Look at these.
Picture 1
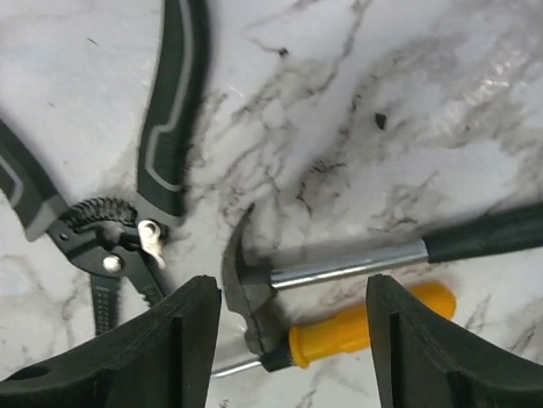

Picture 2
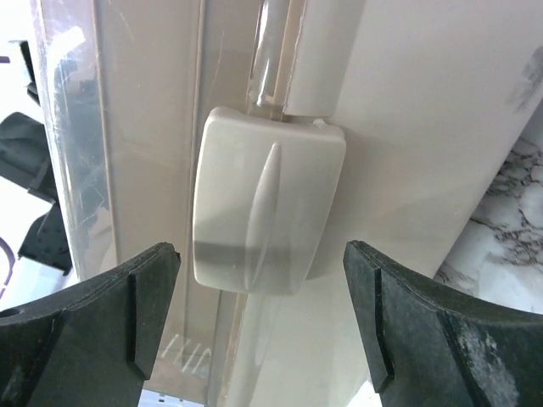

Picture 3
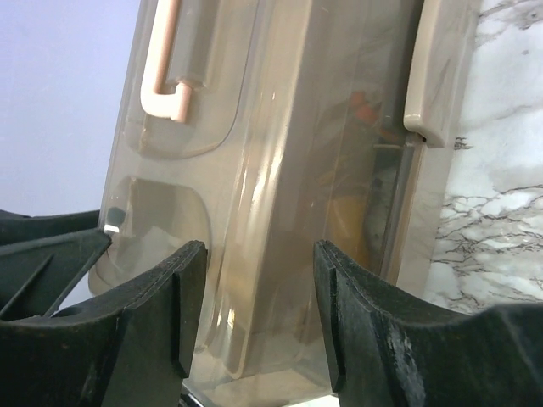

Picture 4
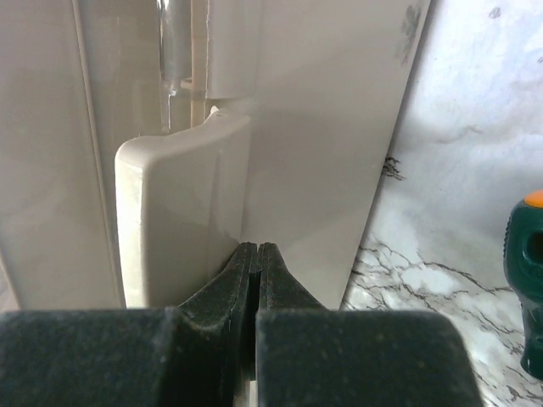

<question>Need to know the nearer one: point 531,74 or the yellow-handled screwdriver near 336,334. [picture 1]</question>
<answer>Point 531,74, it seems.</answer>
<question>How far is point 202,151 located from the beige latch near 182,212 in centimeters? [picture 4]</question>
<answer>Around 2.0 cm, point to point.</answer>
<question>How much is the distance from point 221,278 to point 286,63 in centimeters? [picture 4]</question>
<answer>The distance is about 8.2 cm.</answer>
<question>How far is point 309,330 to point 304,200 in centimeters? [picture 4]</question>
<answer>It comes to 13.4 cm.</answer>
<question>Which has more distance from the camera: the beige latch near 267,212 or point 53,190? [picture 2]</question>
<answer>Point 53,190, I'd say.</answer>
